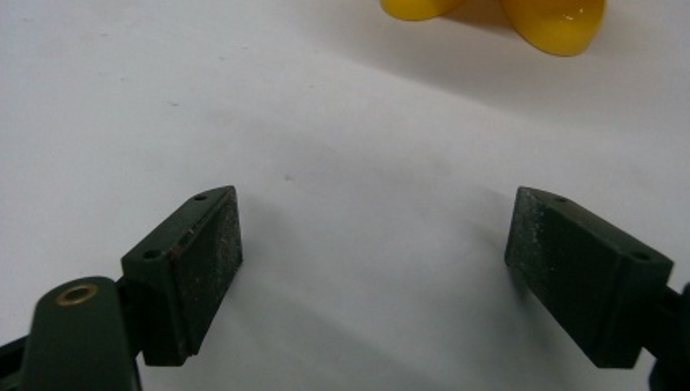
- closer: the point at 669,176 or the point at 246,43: the point at 669,176
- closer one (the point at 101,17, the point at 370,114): the point at 370,114
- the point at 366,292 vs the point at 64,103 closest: the point at 366,292
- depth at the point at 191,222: 7 centimetres
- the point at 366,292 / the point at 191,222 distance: 5 centimetres
